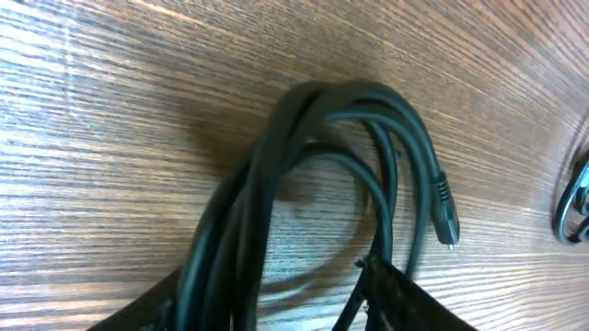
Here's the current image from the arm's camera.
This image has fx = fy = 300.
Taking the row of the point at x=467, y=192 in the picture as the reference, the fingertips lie below it.
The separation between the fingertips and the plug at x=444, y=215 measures 3.3 inches.
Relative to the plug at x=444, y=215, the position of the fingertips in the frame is lower.
